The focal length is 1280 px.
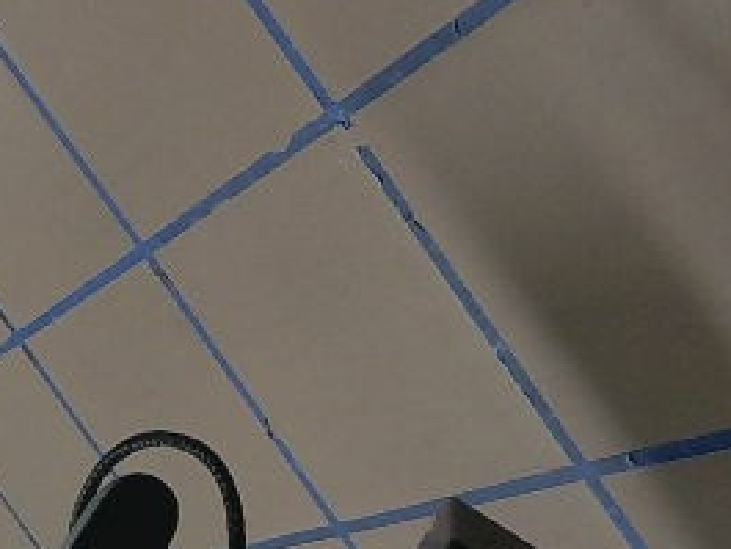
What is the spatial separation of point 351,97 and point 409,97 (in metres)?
0.039

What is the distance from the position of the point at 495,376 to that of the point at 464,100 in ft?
0.561

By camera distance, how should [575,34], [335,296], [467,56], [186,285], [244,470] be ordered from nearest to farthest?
[575,34]
[467,56]
[335,296]
[186,285]
[244,470]

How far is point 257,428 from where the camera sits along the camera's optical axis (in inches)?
35.80

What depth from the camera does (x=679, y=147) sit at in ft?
1.906

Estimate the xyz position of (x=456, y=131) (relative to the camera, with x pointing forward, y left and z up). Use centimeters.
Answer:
(65.4, -4.6, 7.3)

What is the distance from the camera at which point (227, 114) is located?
2.476ft

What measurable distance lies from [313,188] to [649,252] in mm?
207

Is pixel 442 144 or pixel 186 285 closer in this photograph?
pixel 442 144

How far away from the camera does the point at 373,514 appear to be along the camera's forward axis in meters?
0.876

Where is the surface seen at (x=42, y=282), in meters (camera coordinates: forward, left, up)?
(0.994, 0.254, -0.007)

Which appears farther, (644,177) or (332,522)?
(332,522)

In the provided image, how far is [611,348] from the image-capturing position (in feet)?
2.191

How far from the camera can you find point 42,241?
0.962 metres

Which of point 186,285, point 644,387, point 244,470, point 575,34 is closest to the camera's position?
point 575,34

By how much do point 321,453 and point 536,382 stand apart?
0.213 m

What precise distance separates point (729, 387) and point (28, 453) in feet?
2.404

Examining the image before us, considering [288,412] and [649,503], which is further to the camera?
[288,412]

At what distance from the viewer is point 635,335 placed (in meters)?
0.654

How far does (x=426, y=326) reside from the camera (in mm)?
745

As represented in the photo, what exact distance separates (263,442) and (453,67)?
37.4 cm

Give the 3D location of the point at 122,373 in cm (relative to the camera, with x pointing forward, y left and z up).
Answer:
(98.8, 18.8, -7.7)

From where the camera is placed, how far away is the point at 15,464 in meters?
1.203
